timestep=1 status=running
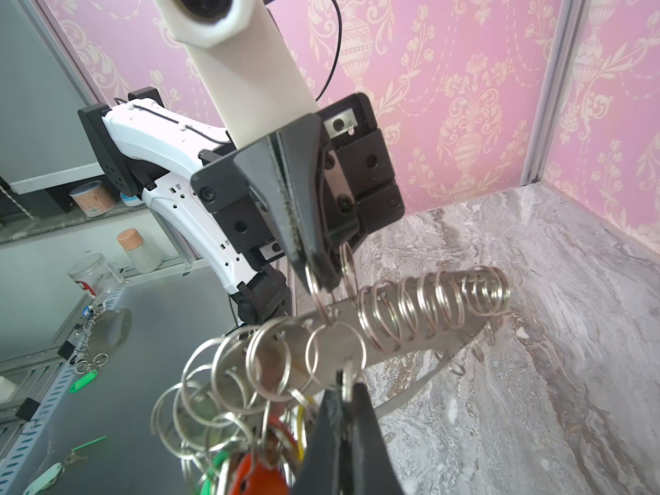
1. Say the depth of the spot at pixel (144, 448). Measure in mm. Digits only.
464
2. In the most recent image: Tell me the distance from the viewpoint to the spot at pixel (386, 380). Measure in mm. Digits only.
457
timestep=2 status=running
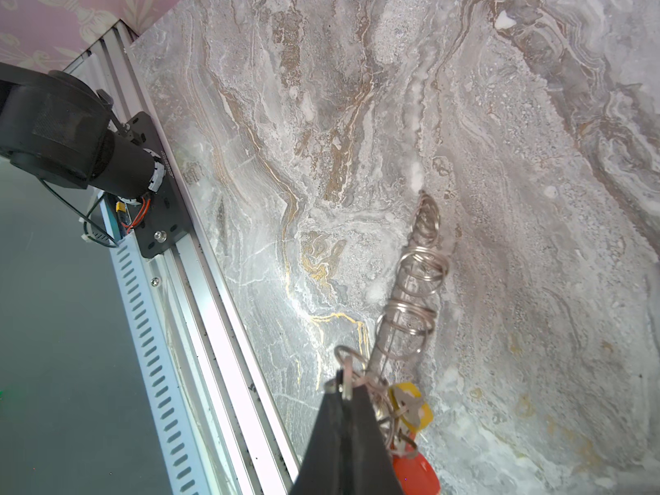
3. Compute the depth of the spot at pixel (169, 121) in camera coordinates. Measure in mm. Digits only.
393
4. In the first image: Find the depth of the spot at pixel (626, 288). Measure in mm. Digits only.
472
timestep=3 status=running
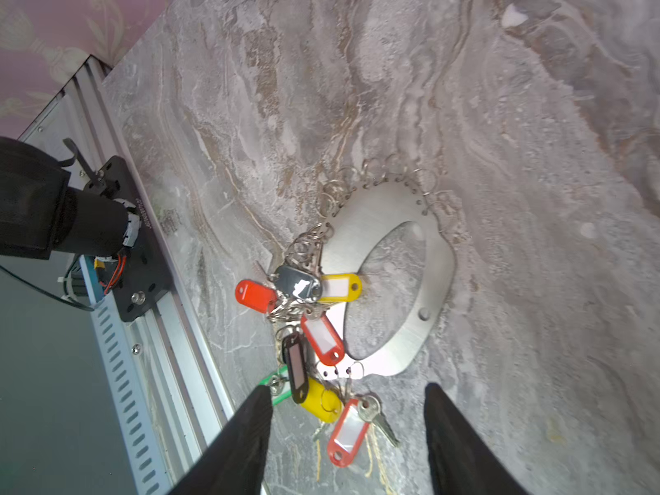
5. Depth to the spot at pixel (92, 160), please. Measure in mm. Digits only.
406
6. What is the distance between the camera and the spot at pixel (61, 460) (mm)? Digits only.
327
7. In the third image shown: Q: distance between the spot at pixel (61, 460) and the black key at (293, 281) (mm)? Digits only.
332
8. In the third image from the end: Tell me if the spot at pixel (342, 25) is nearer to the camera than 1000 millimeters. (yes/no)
yes
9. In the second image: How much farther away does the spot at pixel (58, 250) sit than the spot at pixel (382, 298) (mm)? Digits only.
150
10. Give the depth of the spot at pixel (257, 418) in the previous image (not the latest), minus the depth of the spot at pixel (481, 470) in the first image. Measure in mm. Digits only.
-75
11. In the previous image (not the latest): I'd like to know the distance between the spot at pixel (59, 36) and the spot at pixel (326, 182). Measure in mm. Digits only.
533
